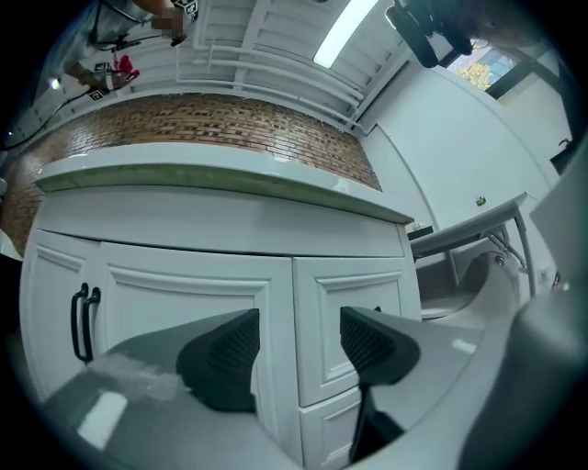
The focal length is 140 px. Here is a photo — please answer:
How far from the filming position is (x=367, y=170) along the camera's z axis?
1.329 metres

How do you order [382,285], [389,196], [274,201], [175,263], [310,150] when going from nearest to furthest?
1. [175,263]
2. [274,201]
3. [382,285]
4. [389,196]
5. [310,150]

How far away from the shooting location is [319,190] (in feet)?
0.671

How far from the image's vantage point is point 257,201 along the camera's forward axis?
194 millimetres

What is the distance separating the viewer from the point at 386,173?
1.237m

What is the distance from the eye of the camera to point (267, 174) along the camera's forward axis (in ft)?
0.558

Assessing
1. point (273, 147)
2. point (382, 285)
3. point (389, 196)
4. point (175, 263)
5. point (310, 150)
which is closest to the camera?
point (175, 263)

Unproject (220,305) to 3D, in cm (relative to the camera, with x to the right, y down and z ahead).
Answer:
(-8.7, 7.8, 13.6)

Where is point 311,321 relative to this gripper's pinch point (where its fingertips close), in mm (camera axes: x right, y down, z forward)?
(12, 60, 56)

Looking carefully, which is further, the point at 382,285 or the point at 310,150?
the point at 310,150

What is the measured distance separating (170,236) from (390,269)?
1.234 ft

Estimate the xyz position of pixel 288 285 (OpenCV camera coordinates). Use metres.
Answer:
(-0.011, 0.064, 0.171)

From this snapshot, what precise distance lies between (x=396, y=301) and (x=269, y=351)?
26.2 cm

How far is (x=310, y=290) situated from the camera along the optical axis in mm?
179

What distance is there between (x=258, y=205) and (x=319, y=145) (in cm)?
126.8

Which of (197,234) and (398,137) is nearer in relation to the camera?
(197,234)

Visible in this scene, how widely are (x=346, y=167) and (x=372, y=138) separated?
76.3 cm

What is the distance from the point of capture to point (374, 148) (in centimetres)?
136.5

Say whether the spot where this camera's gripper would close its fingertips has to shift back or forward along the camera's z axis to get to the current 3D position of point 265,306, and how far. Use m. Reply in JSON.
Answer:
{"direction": "forward", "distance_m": 0.043}

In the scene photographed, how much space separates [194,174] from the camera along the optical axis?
0.483ft

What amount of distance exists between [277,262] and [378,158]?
1747 millimetres

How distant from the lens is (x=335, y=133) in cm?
137.7

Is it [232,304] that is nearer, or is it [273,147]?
[232,304]

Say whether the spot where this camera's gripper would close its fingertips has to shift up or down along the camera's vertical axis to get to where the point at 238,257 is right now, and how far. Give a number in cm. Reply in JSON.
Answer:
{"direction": "up", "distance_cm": 2.8}

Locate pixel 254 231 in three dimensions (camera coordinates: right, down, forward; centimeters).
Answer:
(-5.6, -0.6, 17.8)

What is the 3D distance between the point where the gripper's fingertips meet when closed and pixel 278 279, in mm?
67

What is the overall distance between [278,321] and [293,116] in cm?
174.6
